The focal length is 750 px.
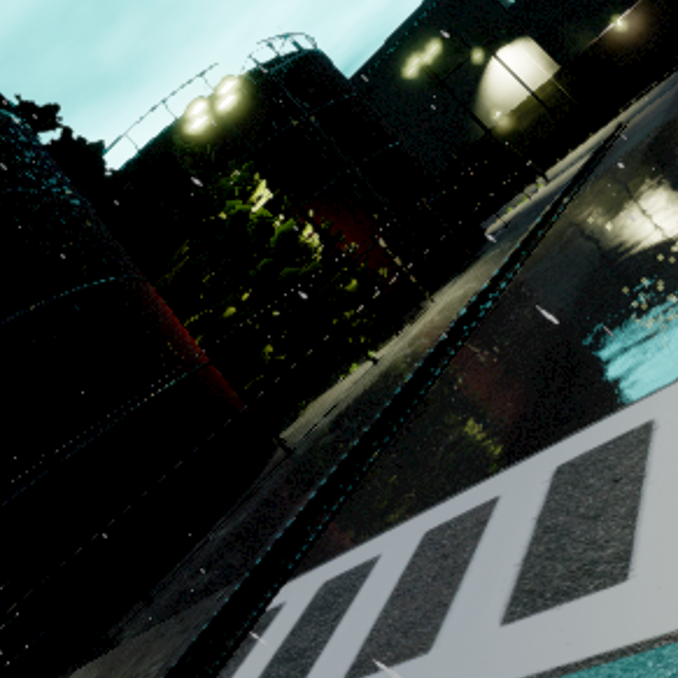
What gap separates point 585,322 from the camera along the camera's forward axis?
9.91 metres

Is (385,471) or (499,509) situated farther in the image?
(385,471)

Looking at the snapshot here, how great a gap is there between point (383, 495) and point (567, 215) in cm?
1521

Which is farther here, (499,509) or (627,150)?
(627,150)

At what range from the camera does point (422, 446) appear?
10161 mm

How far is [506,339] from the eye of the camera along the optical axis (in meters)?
12.5

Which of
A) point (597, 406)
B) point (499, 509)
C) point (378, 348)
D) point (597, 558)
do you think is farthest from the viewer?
point (378, 348)

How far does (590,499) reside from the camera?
5574mm

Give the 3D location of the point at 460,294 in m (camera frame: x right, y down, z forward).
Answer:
(3.48, -1.52, 23.59)

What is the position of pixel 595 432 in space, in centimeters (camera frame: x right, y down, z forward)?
(195, 66, 657)

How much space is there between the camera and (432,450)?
9630 millimetres

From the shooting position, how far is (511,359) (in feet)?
36.0

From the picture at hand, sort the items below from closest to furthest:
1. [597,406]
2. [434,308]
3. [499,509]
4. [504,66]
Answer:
1. [499,509]
2. [597,406]
3. [434,308]
4. [504,66]

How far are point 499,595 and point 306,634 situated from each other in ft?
7.87

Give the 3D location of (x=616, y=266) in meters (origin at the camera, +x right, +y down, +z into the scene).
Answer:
(3.85, -1.15, 11.57)

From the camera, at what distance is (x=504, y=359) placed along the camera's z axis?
1130 centimetres

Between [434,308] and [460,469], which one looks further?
[434,308]

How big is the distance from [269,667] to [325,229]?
68.3 ft

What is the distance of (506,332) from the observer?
1307 centimetres

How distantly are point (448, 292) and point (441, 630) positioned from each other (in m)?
21.3

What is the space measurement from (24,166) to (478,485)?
15632 mm

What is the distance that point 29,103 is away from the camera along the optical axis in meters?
26.3

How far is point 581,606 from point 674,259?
244 inches
